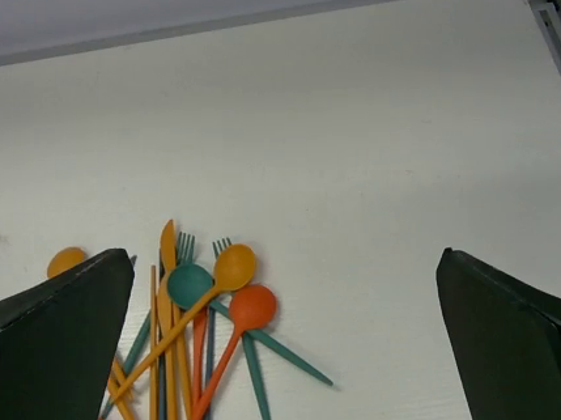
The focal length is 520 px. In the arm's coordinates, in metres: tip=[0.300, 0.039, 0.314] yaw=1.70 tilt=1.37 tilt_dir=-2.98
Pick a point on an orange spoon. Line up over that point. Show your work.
Orange spoon: pixel (254, 302)
Where the gripper would land: (339, 401)
Gap right in the image ≈ -0.070 m
Gap up in the image ≈ 0.081 m
Image right, in the arm's axes = (cos(yaw), sin(yaw)) = (cos(1.70), sin(1.70)) = (-0.129, 0.992)
Image up, in the arm's axes = (-sin(yaw), cos(yaw)) = (-0.992, -0.129)
Move = gap right × image right + gap up × image up = -0.070 × (-0.129, 0.992) + 0.081 × (-0.992, -0.129) = (-0.071, -0.080) m
Target = tip + move = (0.300, 0.039) + (-0.071, -0.080) = (0.229, -0.041) m
Distance to move = √((-0.071)² + (-0.080)²) = 0.107 m
Lined up already (within 0.02 m)? 0.107 ≥ 0.02, so no
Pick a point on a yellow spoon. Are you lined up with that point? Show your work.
Yellow spoon: pixel (234, 272)
Where the gripper would land: (339, 401)
Gap right in the image ≈ -0.090 m
Gap up in the image ≈ 0.109 m
Image right, in the arm's axes = (cos(yaw), sin(yaw)) = (cos(1.70), sin(1.70)) = (-0.129, 0.992)
Image up, in the arm's axes = (-sin(yaw), cos(yaw)) = (-0.992, -0.129)
Move = gap right × image right + gap up × image up = -0.090 × (-0.129, 0.992) + 0.109 × (-0.992, -0.129) = (-0.097, -0.103) m
Target = tip + move = (0.300, 0.039) + (-0.097, -0.103) = (0.203, -0.064) m
Distance to move = √((-0.097)² + (-0.103)²) = 0.141 m
Lined up (within 0.02 m)? 0.141 ≥ 0.02, so no
